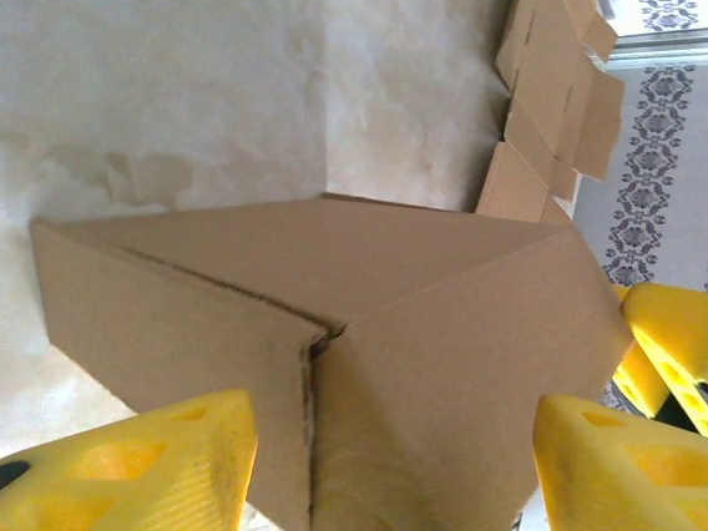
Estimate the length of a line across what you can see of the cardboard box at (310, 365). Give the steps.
Physical span ~ 19.4 cm
Edges: (80, 365), (616, 365)
Span in the image = 616 - 80 = 536 px
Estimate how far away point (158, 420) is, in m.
0.076
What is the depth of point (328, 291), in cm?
11.8
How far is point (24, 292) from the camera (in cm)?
18.3
